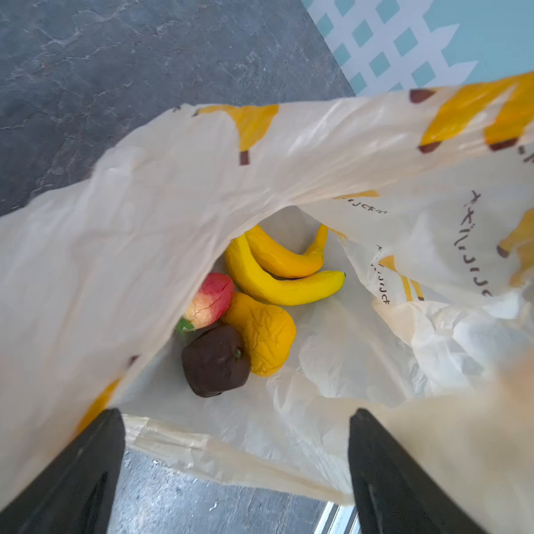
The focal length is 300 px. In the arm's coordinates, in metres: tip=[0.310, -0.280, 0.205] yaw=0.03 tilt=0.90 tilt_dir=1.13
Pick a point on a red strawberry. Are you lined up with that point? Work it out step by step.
Red strawberry: pixel (212, 301)
Spot straight below the gripper: (116, 386)
Offset right in the picture ~ 0.065 m
Offset up in the picture ~ 0.066 m
Picture right, in the arm's axes = (cos(yaw), sin(yaw)) = (cos(0.03), sin(0.03)) = (1.000, 0.030)
Picture up, in the arm's axes = (-sin(yaw), cos(yaw)) = (-0.030, 1.000)
Move = offset right * picture right + offset up * picture up = 0.065 * (1.000, 0.030) + 0.066 * (-0.030, 1.000) = (0.063, 0.068) m
New position = tip + move = (0.310, -0.280) + (0.063, 0.068) = (0.373, -0.212) m
Distance to move = sqrt(0.063**2 + 0.068**2) = 0.093 m
Lined up (within 0.02 m)? 0.093 >= 0.02, so no
